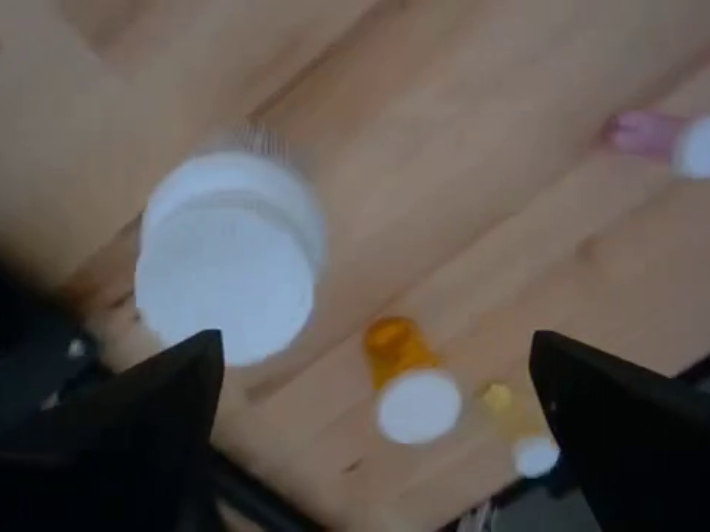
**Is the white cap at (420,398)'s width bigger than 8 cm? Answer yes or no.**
no

